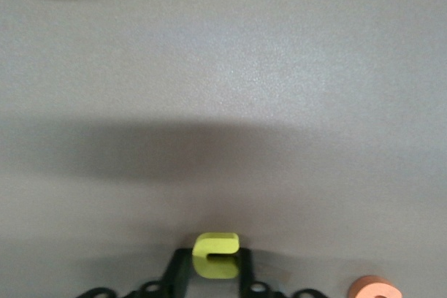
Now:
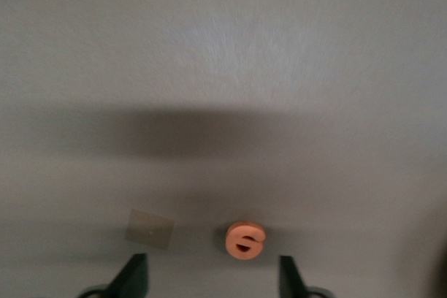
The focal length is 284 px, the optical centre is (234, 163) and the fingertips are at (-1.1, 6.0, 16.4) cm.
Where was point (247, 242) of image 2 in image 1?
out of view
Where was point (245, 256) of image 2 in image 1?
out of view
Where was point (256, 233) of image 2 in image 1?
[391, 292]
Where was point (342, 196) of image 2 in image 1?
out of view
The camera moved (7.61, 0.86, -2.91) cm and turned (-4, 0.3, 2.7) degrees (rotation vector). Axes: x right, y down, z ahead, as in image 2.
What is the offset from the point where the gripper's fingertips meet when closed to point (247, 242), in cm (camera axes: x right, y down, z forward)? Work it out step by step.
In image 1: out of view, so can't triangulate
Estimated depth ≈ 18.9 cm
Right of the camera = (x - centre x) * depth / focal length = (247 - 234) * 18.9 / 284 = 0.9 cm
Down from the camera = (y - centre y) * depth / focal length = (242 - 163) * 18.9 / 284 = 5.3 cm
Offset = (right, down, depth) - fingertips = (0.9, 5.3, 18.9) - (-1.1, 6.0, 16.4) = (2.0, -0.7, 2.5) cm
Would the fingertips close on that exact spot? no
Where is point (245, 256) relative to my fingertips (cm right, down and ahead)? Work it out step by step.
In image 1: out of view, so can't triangulate
Estimated depth ≈ 19.1 cm
Right of the camera = (x - centre x) * depth / focal length = (245 - 234) * 19.1 / 284 = 0.7 cm
Down from the camera = (y - centre y) * depth / focal length = (256 - 163) * 19.1 / 284 = 6.3 cm
Offset = (right, down, depth) - fingertips = (0.7, 6.3, 19.1) - (-1.1, 6.0, 16.4) = (1.8, 0.3, 2.7) cm
Would the fingertips close on that exact spot? no
